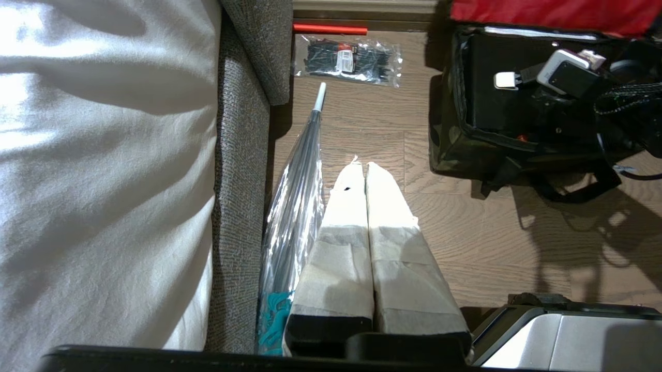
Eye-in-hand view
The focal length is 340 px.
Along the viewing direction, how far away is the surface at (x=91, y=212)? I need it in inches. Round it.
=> 7 in
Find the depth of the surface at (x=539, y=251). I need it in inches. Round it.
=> 25 in
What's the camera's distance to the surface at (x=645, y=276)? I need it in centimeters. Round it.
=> 63 cm
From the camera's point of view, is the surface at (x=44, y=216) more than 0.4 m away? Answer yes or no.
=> no
